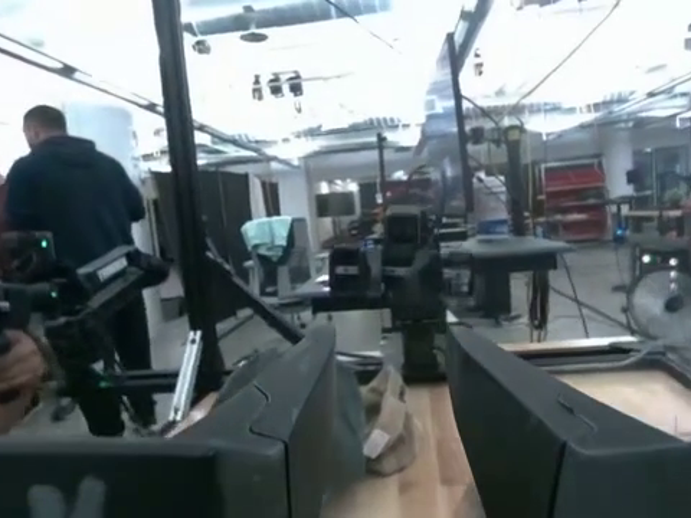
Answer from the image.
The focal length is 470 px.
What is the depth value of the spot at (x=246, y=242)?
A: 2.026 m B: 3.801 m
B
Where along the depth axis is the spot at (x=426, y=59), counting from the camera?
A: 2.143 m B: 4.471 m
B
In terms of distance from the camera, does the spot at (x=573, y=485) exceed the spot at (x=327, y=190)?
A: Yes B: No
B
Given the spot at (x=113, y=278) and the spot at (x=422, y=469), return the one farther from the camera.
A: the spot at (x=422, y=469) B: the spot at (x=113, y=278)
B
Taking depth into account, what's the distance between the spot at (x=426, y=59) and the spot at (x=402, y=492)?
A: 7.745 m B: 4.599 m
B
